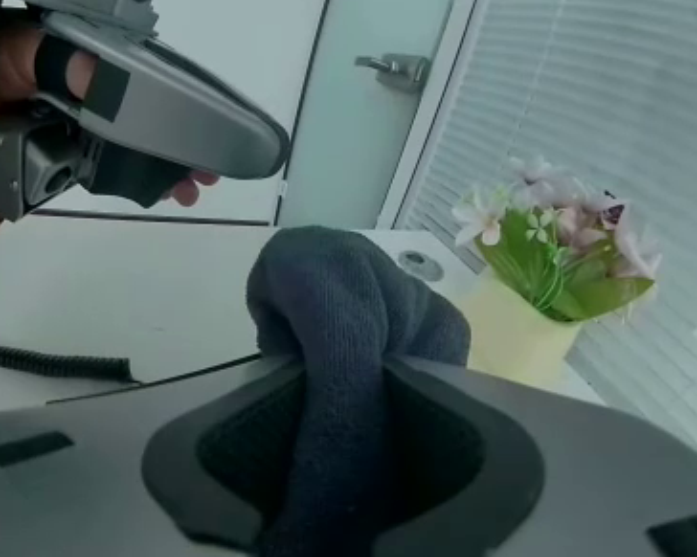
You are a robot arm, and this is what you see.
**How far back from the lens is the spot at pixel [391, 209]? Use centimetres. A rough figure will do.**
61 centimetres.

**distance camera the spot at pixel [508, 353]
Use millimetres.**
264 millimetres.

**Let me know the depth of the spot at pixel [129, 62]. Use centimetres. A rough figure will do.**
6 centimetres.

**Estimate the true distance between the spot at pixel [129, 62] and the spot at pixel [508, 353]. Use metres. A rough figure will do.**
0.33 metres.

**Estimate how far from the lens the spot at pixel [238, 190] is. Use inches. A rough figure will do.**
55 inches.

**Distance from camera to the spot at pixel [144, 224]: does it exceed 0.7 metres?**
No.

